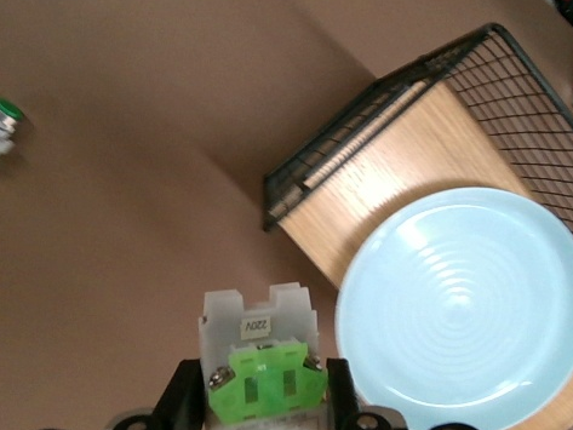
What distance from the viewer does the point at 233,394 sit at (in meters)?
0.14

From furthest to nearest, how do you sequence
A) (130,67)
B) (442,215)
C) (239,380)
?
(130,67)
(442,215)
(239,380)

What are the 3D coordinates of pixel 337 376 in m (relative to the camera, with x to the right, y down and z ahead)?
(0.016, 0.050, 0.145)

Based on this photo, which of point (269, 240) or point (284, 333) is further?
point (269, 240)

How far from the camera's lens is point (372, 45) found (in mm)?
462

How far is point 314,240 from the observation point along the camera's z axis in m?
0.33

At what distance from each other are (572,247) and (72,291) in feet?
1.50

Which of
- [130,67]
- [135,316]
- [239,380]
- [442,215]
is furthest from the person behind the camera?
[135,316]

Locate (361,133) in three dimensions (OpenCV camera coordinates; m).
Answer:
(0.049, -0.053, 0.306)

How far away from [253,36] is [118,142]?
0.17m

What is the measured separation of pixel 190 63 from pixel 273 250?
0.20m

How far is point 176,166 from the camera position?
1.558 ft

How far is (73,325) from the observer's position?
49.9cm

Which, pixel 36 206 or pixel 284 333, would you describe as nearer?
pixel 284 333

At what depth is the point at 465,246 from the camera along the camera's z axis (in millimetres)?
328

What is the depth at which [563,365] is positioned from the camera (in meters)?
0.34

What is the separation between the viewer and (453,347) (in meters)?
0.34

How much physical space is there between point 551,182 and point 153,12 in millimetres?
377

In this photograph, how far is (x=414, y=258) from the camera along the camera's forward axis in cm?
33.1

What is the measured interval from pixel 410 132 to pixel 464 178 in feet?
0.17

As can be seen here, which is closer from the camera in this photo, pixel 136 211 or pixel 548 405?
pixel 548 405

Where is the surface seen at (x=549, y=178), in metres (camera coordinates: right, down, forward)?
(0.174, -0.024, 0.306)

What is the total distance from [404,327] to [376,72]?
25.8 cm
